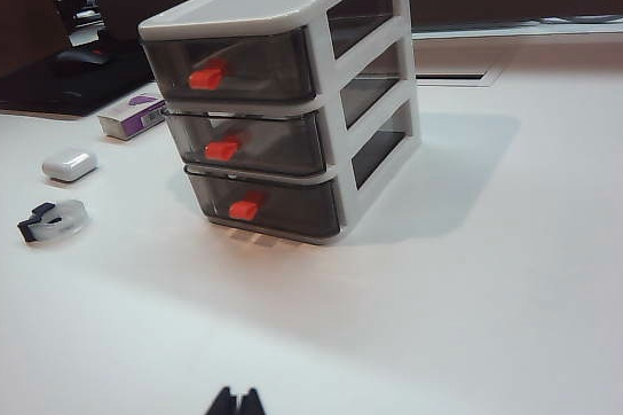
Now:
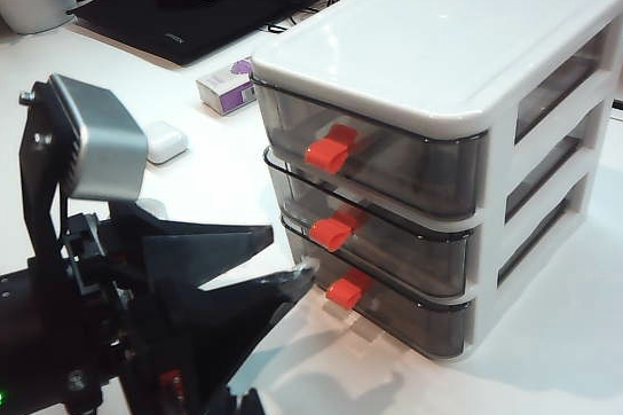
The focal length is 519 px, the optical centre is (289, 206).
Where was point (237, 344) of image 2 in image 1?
moved
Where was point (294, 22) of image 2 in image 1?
hidden
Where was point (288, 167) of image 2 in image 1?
[182, 112]
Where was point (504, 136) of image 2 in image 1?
[322, 37]
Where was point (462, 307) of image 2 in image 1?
[328, 184]
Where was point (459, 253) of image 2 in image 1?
[314, 132]
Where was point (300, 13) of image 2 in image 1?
hidden
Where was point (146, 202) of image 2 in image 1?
[62, 202]
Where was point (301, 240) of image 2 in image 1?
[204, 180]
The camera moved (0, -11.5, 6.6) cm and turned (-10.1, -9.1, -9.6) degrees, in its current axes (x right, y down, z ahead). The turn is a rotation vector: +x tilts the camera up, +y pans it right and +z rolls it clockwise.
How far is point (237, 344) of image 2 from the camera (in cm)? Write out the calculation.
In image 1: it moved, so can't triangulate
Estimated depth ≈ 22.8 cm
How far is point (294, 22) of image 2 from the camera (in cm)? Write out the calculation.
In image 1: hidden, so can't triangulate
Estimated depth ≈ 70.9 cm
